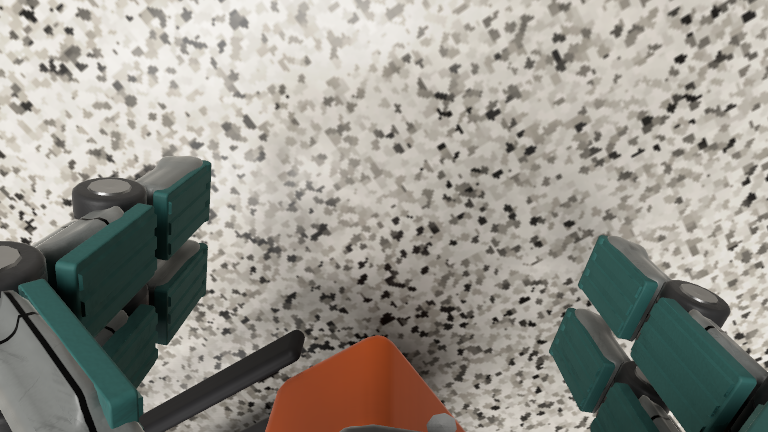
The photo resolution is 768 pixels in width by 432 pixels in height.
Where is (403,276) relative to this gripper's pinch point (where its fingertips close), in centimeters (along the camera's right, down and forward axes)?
(0.6, 1.3, 6.8)

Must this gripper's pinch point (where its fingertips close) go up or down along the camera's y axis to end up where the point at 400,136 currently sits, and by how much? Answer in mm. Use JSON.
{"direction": "up", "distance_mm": 49}

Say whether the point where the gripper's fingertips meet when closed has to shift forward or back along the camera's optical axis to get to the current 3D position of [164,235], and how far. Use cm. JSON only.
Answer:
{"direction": "back", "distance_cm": 3.5}

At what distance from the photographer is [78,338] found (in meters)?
0.064

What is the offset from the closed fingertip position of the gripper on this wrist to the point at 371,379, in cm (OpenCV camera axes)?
(-0.8, 3.8, 0.0)

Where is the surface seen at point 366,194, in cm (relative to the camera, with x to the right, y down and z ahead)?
(-0.8, -0.9, 20.0)

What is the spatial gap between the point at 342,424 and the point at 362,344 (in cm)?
3.3

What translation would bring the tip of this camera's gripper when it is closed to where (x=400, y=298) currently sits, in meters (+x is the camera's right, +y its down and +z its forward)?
(0.004, 0.025, 0.073)

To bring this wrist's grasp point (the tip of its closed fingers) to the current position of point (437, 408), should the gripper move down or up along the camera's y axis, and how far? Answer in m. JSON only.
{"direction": "down", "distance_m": 0.057}

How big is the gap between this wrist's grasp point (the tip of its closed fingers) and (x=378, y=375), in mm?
38

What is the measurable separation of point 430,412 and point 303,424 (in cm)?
4.6

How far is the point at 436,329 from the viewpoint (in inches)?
9.02

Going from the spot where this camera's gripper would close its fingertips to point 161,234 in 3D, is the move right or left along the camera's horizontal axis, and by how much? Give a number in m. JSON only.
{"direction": "left", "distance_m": 0.059}

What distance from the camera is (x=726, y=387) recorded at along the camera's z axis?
90 millimetres

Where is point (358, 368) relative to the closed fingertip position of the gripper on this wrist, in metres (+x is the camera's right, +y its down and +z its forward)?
(-0.013, 0.037, 0.007)

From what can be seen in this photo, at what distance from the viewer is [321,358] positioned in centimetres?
23.8

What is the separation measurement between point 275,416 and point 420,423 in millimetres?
52

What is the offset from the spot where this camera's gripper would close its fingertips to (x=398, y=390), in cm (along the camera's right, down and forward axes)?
(0.1, 4.2, 0.2)

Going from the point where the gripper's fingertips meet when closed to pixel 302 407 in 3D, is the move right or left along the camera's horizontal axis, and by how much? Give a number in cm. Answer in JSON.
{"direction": "left", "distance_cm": 3.2}

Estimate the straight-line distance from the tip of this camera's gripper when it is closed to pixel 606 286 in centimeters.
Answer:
6.4
